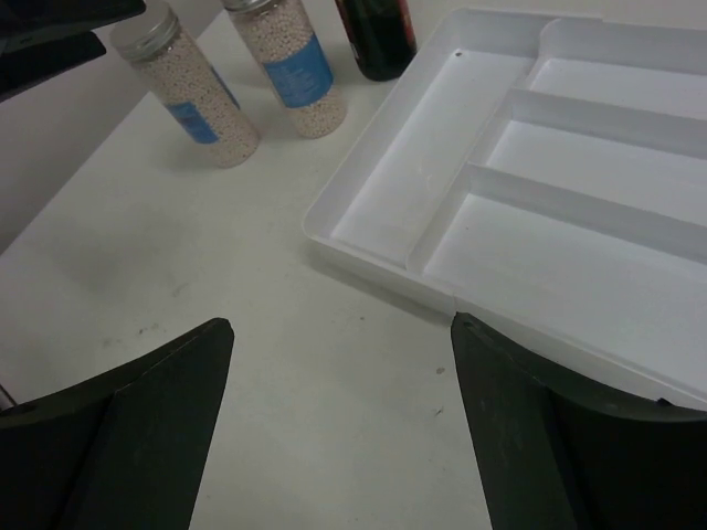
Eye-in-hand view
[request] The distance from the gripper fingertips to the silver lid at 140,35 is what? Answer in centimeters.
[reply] 32.6 cm, roughly.
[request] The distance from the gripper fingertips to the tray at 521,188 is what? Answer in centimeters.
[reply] 22.3 cm, roughly.
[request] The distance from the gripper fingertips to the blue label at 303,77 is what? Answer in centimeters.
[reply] 30.1 cm, roughly.
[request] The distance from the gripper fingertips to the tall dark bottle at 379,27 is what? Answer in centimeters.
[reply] 34.6 cm, roughly.
